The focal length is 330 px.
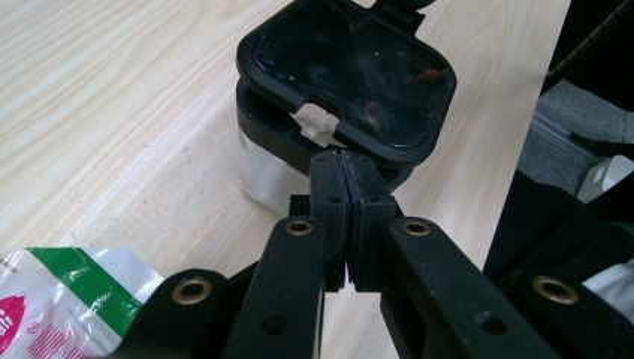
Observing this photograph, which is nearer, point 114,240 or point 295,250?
point 295,250

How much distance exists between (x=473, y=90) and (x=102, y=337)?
284 millimetres

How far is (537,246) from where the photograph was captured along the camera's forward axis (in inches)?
11.27

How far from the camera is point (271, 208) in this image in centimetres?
18.3

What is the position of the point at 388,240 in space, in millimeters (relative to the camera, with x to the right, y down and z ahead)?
(16, 14, 74)

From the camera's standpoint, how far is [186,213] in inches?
7.07

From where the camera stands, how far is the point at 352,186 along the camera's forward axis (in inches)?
3.32

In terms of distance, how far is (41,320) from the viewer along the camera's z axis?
11.3 cm

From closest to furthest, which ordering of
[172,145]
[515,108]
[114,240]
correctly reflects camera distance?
[114,240] → [172,145] → [515,108]

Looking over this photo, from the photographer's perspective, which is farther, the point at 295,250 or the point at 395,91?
the point at 395,91

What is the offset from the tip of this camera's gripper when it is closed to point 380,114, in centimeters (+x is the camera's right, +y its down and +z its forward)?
(1.8, -1.8, 0.7)

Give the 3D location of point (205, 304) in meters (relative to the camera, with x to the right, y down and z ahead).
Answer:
(-0.019, 0.022, 0.056)

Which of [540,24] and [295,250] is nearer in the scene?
[295,250]

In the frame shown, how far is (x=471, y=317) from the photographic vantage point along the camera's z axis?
0.050m

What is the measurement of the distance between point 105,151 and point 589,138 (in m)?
1.465

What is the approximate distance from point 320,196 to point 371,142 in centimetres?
2.9

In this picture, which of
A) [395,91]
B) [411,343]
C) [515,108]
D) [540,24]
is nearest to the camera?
[411,343]

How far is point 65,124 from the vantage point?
0.611 feet

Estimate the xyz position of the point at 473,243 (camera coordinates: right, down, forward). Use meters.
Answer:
(0.100, 0.041, 0.208)

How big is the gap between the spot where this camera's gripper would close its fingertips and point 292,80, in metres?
0.032

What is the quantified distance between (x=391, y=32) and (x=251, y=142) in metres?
0.076

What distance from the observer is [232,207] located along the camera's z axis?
0.186 metres

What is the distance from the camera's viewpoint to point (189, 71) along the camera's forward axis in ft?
0.715

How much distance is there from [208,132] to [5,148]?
0.106 meters

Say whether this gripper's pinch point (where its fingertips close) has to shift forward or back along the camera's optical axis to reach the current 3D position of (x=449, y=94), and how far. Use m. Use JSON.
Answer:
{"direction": "forward", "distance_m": 0.022}

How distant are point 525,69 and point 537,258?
0.168m

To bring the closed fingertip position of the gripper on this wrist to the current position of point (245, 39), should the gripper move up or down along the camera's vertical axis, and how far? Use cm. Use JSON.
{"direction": "up", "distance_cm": 4.5}
